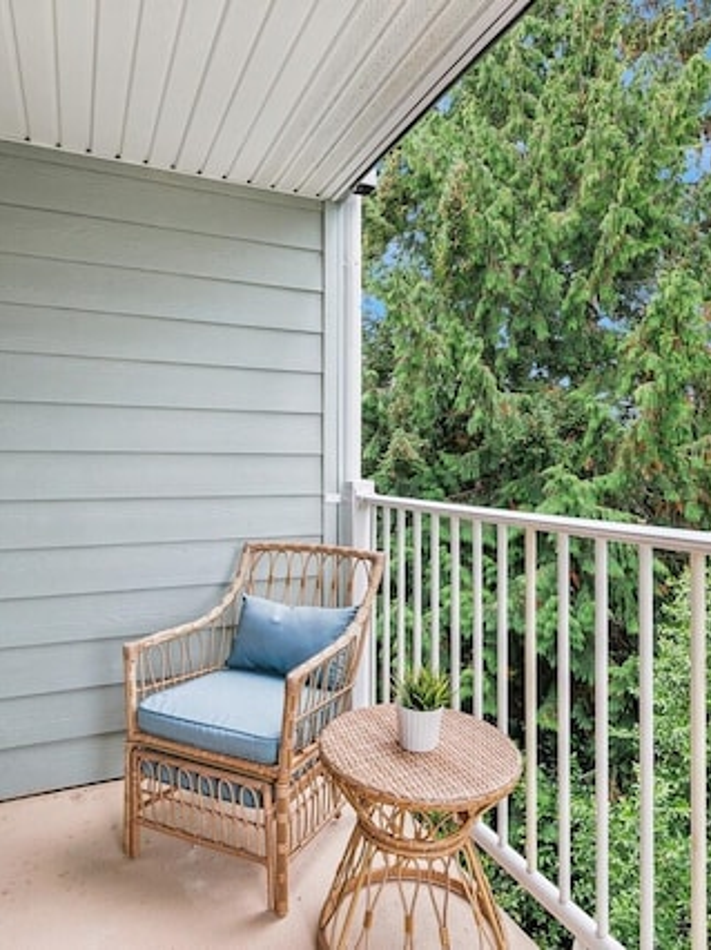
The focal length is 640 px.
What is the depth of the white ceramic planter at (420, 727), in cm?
147.8
